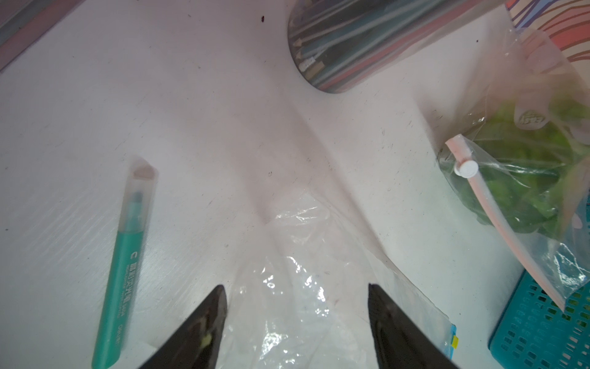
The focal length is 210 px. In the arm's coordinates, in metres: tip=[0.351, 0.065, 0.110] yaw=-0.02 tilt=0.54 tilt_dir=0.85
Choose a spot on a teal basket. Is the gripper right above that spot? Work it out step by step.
Teal basket: at (539, 337)
Spot straight below the gripper: (257, 234)
Offset right in the picture ≈ 0.379 m
Offset up in the picture ≈ -0.165 m
Picture right, in the arm's axes = (cos(yaw), sin(yaw)) = (cos(-0.02), sin(-0.02)) = (1.000, -0.020)
Picture up, in the arm's axes = (-sin(yaw), cos(yaw)) = (0.020, 1.000)
Move = offset right · picture right + offset up · picture up = 0.379 · (1.000, -0.020) + (-0.165) · (0.020, 1.000) = (0.376, -0.173) m
Goal = tip + move = (0.351, 0.065) + (0.376, -0.173) = (0.727, -0.108) m
Distance to move = √(0.376² + (-0.173)²) = 0.414 m
Lined up (within 0.02 m)? 0.414 ≥ 0.02, so no
